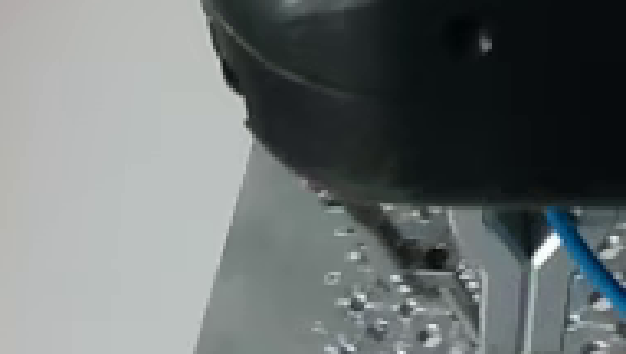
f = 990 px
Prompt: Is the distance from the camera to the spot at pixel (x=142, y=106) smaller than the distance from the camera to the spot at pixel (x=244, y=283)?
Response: no

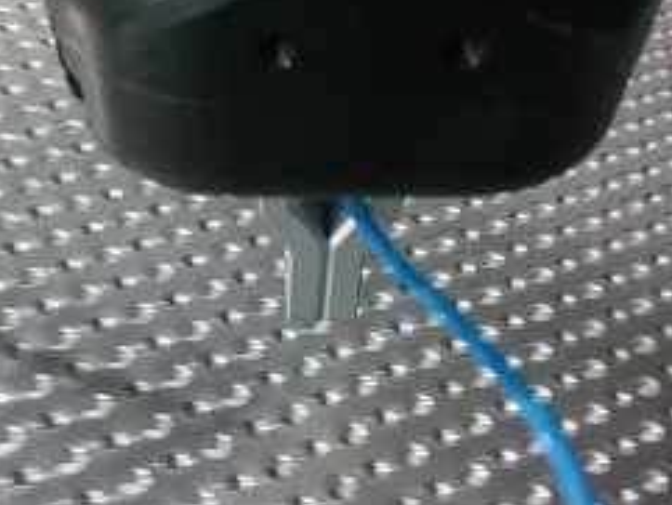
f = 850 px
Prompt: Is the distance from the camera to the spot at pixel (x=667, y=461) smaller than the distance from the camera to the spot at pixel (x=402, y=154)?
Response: no

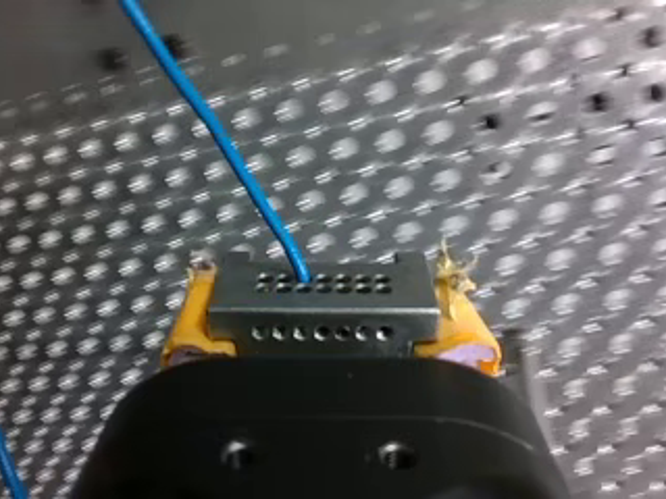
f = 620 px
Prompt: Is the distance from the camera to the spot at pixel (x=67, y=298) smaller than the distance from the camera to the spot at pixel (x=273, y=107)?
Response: no

